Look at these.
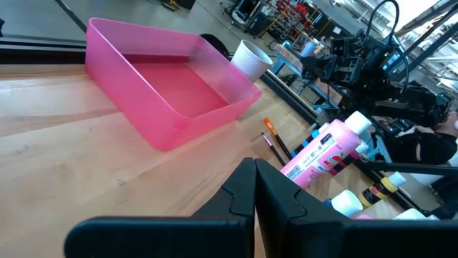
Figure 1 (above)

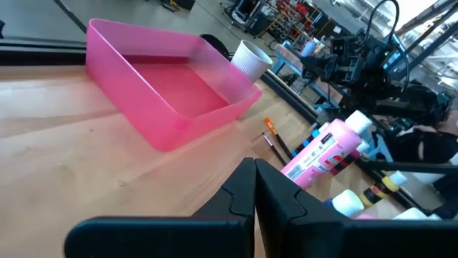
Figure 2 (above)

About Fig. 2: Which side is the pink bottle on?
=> right
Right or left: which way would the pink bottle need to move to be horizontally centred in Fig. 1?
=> left
